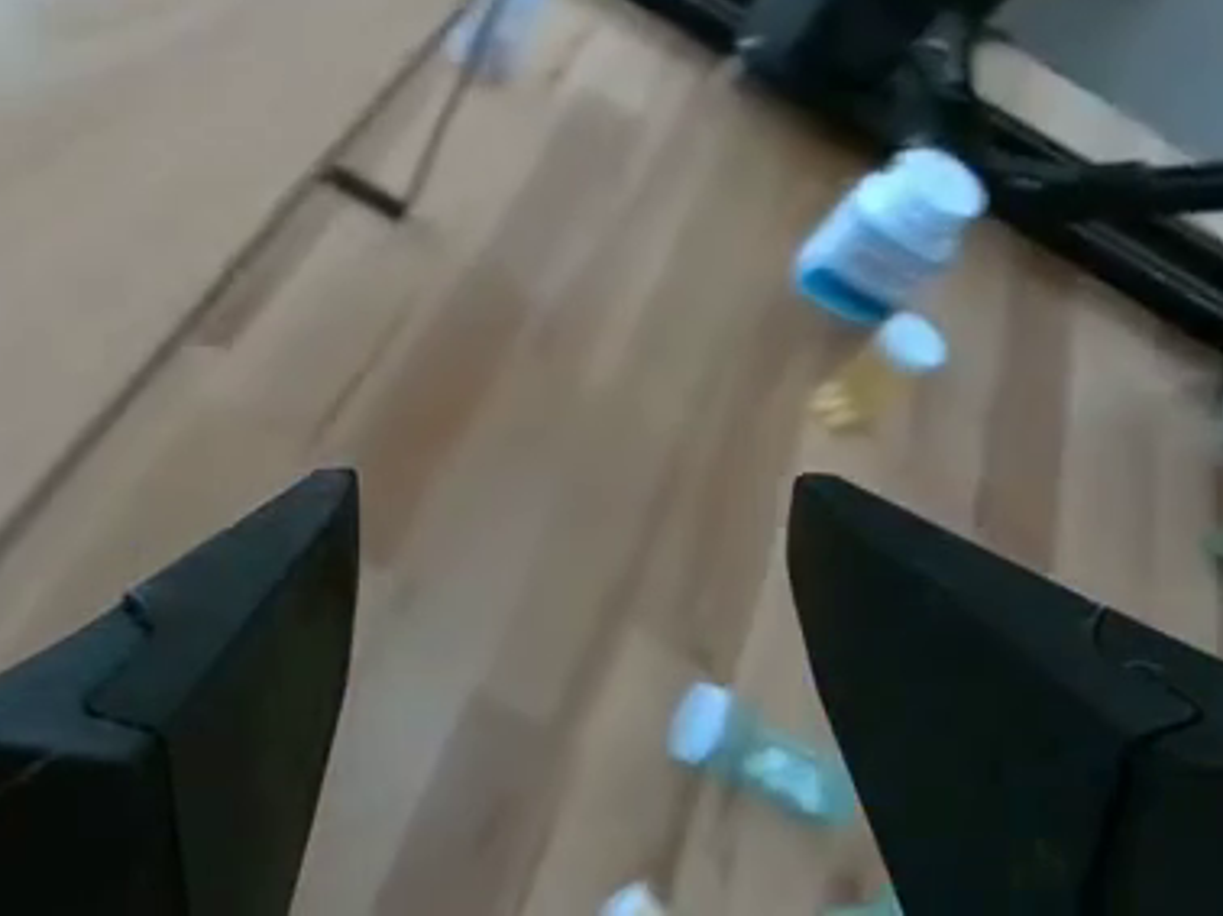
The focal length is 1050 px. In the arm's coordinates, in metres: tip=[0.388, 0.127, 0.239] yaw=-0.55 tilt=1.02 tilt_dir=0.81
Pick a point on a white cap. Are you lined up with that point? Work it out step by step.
White cap: pixel (703, 707)
Spot straight below the gripper: (371, 773)
Gap right in the image ≈ 0.143 m
Gap up in the image ≈ 0.065 m
Image right, in the arm's axes = (cos(yaw), sin(yaw)) = (cos(-0.55), sin(-0.55)) = (0.853, -0.523)
Image up, in the arm's axes = (-sin(yaw), cos(yaw)) = (0.523, 0.853)
Move = gap right × image right + gap up × image up = 0.143 × (0.853, -0.523) + 0.065 × (0.523, 0.853) = (0.156, -0.019) m
New position = tip + move = (0.388, 0.127) + (0.156, -0.019) = (0.544, 0.108) m
Distance to move = √(0.156² + (-0.019)²) = 0.157 m
Lined up (within 0.02 m)? 0.157 ≥ 0.02, so no
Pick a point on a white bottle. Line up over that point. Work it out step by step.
White bottle: pixel (884, 241)
Spot straight below the gripper: (371, 773)
Gap right in the image ≈ 0.237 m
Gap up in the image ≈ 0.271 m
Image right, in the arm's axes = (cos(yaw), sin(yaw)) = (cos(-0.55), sin(-0.55)) = (0.853, -0.523)
Image up, in the arm's axes = (-sin(yaw), cos(yaw)) = (0.523, 0.853)
Move = gap right × image right + gap up × image up = 0.237 × (0.853, -0.523) + 0.271 × (0.523, 0.853) = (0.344, 0.107) m
New position = tip + move = (0.388, 0.127) + (0.344, 0.107) = (0.732, 0.234) m
Distance to move = √(0.344² + 0.107²) = 0.360 m
Lined up before the move (within 0.02 m)? 0.360 ≥ 0.02, so no
